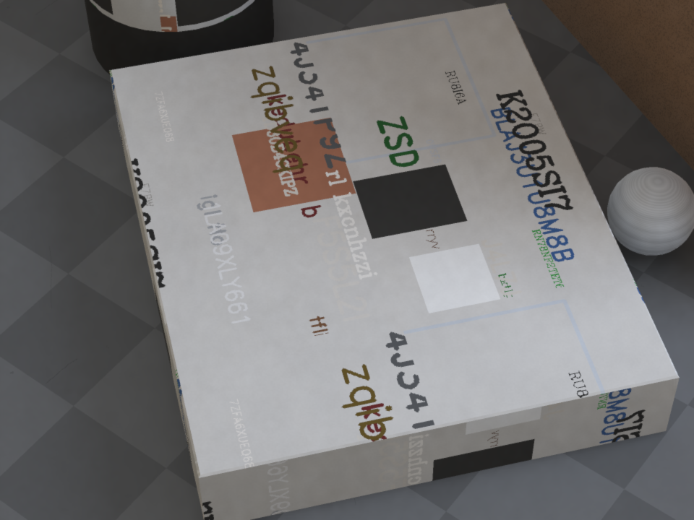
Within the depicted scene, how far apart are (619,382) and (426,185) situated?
0.121 metres

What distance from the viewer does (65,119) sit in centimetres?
75.5

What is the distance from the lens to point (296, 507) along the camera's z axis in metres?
0.618

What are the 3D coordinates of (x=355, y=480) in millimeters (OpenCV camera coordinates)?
(3, 82, 614)

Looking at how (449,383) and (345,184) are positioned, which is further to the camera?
(345,184)

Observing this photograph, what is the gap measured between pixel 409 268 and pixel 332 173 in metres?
0.060

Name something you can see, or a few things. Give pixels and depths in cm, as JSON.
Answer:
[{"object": "ball", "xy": [651, 211], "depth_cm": 67.3}]

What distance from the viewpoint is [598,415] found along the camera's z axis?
0.621m

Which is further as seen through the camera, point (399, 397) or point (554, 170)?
point (554, 170)

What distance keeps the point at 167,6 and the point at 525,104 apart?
0.533 feet

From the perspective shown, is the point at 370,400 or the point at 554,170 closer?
the point at 370,400

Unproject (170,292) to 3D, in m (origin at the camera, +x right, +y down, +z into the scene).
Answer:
(-0.069, 0.013, 0.641)

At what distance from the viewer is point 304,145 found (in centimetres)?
69.2

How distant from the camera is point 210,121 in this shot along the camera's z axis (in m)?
0.702

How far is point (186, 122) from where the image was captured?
702mm

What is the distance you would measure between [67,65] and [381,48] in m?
0.155

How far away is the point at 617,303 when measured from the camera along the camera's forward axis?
63.6 centimetres

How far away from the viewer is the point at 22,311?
26.89 inches
